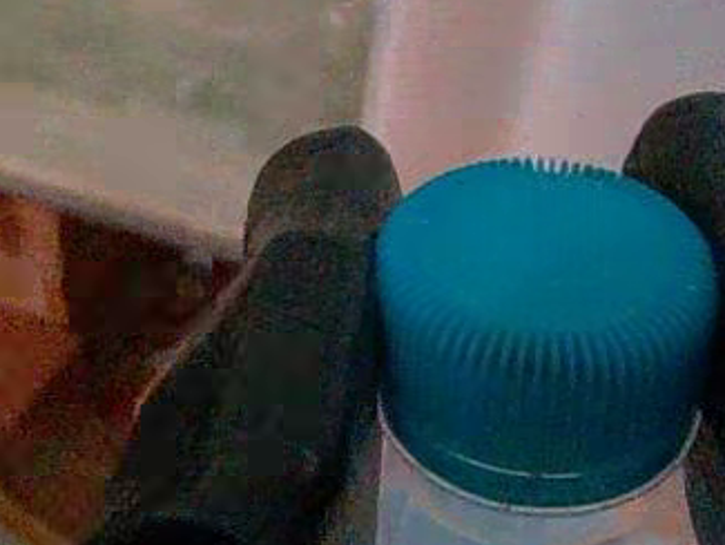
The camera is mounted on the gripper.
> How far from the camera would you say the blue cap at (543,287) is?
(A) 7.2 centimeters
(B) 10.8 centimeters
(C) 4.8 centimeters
A
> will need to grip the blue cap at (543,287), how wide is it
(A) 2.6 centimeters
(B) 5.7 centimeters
A
